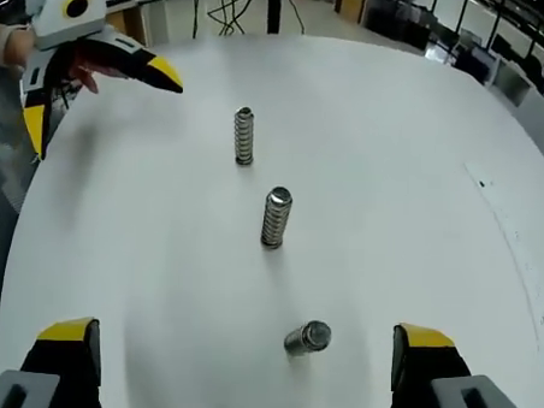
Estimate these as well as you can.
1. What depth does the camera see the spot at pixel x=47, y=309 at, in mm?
133 mm
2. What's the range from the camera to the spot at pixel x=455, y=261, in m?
0.198 m
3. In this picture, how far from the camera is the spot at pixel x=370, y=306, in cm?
16.9 cm
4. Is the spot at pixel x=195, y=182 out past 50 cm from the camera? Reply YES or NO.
NO
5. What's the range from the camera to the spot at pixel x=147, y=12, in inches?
62.4 in
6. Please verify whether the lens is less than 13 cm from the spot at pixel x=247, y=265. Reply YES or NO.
NO
